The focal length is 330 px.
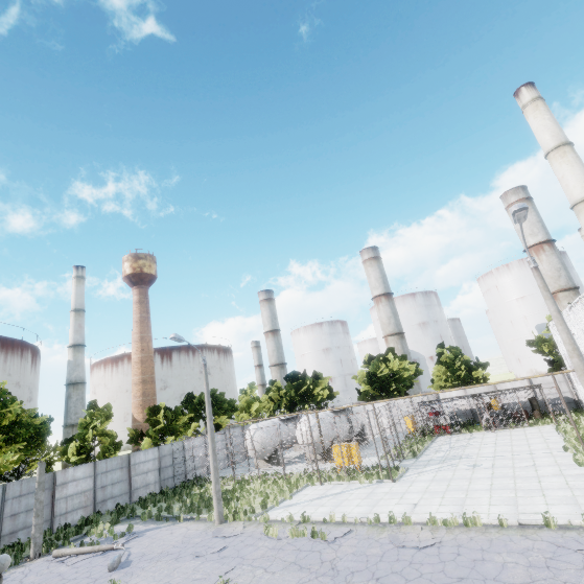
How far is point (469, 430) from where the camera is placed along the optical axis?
32.0 meters

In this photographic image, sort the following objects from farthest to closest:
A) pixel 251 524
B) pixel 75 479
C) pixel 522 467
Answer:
pixel 75 479, pixel 522 467, pixel 251 524

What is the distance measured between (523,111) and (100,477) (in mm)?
53834

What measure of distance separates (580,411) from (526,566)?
28092mm

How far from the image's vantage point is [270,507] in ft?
62.8

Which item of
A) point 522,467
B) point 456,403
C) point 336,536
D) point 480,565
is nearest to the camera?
point 480,565

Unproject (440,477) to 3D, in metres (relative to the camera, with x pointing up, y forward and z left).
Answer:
(-10.55, 19.66, -8.33)

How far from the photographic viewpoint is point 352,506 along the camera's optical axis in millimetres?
17438

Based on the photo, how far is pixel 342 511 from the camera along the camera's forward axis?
55.5 feet

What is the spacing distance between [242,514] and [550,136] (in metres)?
43.5

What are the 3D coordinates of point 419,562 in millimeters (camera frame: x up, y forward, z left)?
(-8621, 11082, -4016)

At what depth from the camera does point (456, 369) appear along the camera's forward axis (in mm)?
39374

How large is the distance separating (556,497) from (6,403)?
3071 cm

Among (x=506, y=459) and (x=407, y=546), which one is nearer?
(x=407, y=546)

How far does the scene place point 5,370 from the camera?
73.4 metres

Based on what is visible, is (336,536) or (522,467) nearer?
(336,536)

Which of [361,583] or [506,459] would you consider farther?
[506,459]

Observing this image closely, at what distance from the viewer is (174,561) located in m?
14.3

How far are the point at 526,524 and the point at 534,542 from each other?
1415 millimetres

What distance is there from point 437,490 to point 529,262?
1218cm

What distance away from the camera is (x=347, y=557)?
12190mm

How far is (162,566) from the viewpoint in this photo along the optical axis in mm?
13960

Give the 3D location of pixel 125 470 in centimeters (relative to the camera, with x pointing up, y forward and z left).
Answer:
(-1468, 2719, 1371)
